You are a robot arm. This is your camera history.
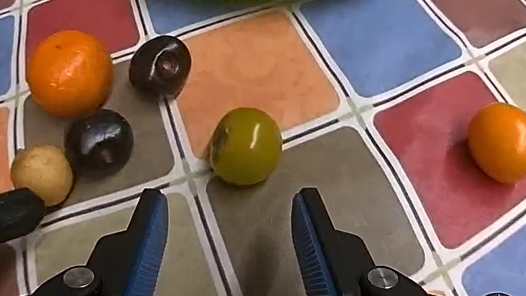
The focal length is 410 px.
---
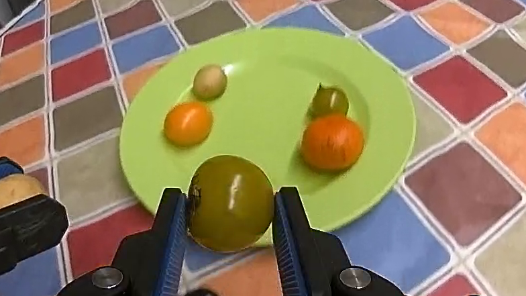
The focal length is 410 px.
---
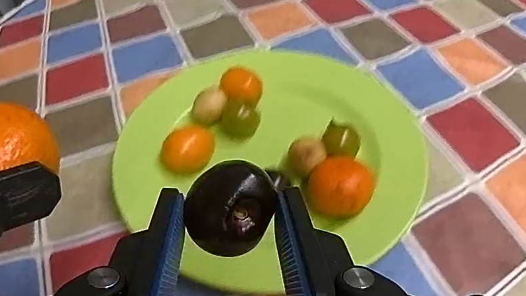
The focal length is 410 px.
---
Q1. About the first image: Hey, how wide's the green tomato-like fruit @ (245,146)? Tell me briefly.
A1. Best guess: 26 mm.

